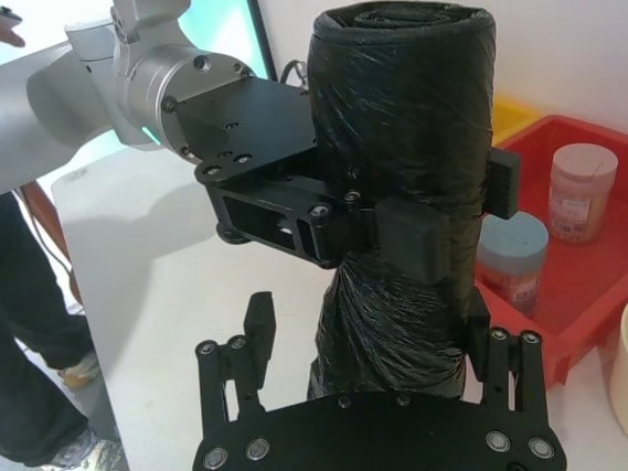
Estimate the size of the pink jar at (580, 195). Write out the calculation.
Actual size ≈ 8.9 cm
Endpoints: (574, 241), (588, 143)
Apparent size = sqrt((588 - 574)^2 + (241 - 143)^2) = 99 px
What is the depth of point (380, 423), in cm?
10.7
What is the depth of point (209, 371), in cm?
13.9
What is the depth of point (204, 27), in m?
0.966
